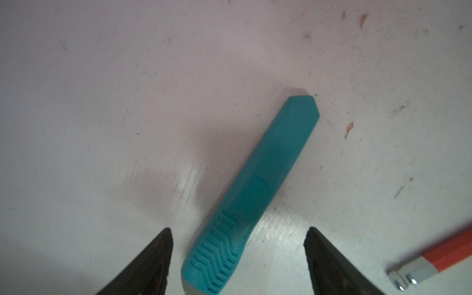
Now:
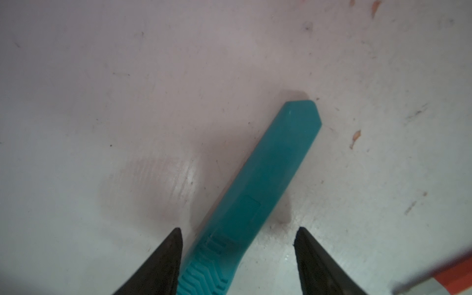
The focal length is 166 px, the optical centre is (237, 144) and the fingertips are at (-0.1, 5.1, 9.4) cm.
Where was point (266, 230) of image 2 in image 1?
[271, 211]
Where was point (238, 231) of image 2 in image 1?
[248, 208]
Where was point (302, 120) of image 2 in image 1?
[302, 114]
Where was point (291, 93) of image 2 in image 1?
[293, 90]
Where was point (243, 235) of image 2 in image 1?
[252, 212]
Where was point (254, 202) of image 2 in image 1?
[262, 183]
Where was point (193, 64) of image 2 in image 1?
[211, 65]
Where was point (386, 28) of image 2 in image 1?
[372, 37]
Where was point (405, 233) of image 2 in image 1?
[395, 215]
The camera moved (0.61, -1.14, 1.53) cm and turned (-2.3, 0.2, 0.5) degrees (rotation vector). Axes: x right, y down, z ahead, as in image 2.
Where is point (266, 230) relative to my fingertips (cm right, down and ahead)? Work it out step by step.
Same point in image 1: (271, 211)
Lens distortion: small
Without the rotation = (271, 211) rotated by (2.3, -0.2, -0.5) degrees = (270, 203)
Disparity in y = 203 - 230 = -27 px
Pixels from centre = 203 - 144 = 59 px
Depth = (focal length * move down - pixels from centre * move ahead) / disparity = (166 * (-1.14) - 59 * 1.53) / (-27) = (-189.24 - 90.27) / (-27) = -279.51 / (-27) = 10.4 cm
Right of the camera ~ 1.8 cm
Down from the camera ~ 5.0 cm
From the fingertips = (right, down, depth) - fingertips = (1.8, 5.0, 10.4) - (-0.1, 5.1, 9.4) = (1.9, -0.1, 1.0) cm
Between the fingers? maybe
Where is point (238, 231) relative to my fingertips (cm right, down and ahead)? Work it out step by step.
Same point in image 1: (248, 208)
Lens distortion: small
Without the rotation = (248, 208) rotated by (2.3, -0.2, -0.5) degrees = (248, 200)
Disparity in y = 200 - 231 = -31 px
Pixels from centre = 200 - 144 = 56 px
Depth = (focal length * move down - pixels from centre * move ahead) / disparity = (166 * (-1.14) - 56 * 1.53) / (-31) = (-189.24 - 85.68) / (-31) = -274.92 / (-31) = 8.9 cm
Right of the camera ~ 0.1 cm
Down from the camera ~ 4.4 cm
From the fingertips = (right, down, depth) - fingertips = (0.1, 4.4, 8.9) - (-0.1, 5.1, 9.4) = (0.2, -0.7, -0.5) cm
Between the fingers? yes
